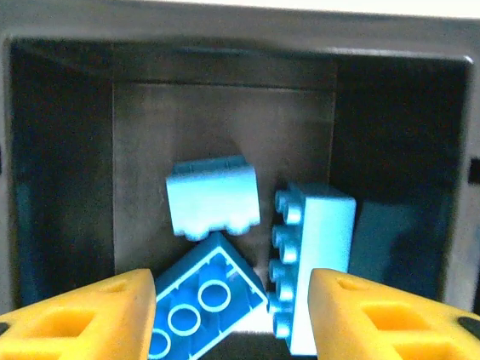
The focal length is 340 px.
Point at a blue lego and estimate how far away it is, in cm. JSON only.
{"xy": [211, 289], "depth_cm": 13.7}
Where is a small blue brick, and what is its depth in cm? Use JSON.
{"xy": [313, 239], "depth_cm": 12.6}
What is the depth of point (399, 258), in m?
0.100
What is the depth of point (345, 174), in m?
0.138
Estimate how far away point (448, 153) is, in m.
0.082
